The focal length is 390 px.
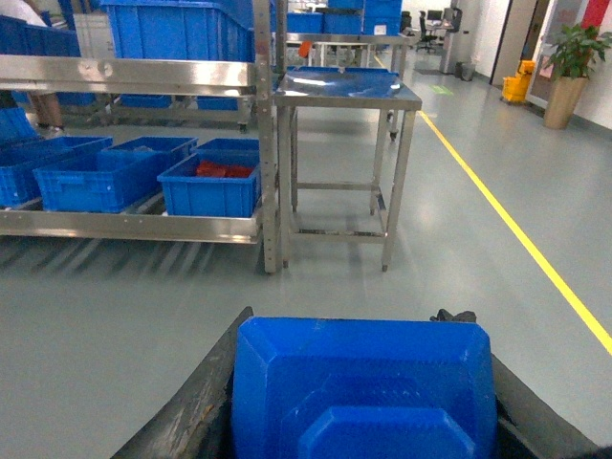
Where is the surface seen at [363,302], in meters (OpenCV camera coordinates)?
(0.217, 0.271, 1.655)

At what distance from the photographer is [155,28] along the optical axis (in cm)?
116.0

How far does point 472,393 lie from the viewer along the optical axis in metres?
0.064

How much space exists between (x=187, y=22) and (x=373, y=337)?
4.359ft

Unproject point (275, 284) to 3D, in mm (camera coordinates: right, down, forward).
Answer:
(-167, 204, 1755)

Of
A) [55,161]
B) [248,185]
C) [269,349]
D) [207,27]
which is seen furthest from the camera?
[55,161]

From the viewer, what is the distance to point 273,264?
175.7 centimetres

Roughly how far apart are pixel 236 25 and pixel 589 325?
1.802 m

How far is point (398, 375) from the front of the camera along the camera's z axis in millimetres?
63

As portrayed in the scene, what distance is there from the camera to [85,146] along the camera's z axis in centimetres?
199.2

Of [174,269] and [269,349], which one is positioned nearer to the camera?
[269,349]

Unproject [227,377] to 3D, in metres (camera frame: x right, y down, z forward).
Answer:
(-0.015, 0.025, 0.070)

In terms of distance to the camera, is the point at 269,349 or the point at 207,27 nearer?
the point at 269,349

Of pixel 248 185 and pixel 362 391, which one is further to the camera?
pixel 248 185

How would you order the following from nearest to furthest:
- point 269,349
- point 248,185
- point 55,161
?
point 269,349, point 248,185, point 55,161

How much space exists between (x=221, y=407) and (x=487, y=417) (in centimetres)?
4.5

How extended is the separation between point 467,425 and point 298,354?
0.030 metres

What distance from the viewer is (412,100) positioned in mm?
1419

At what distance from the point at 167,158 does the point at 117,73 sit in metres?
0.705

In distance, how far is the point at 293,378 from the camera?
0.202ft

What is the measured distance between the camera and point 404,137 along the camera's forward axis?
149.7cm

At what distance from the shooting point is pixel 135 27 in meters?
1.161
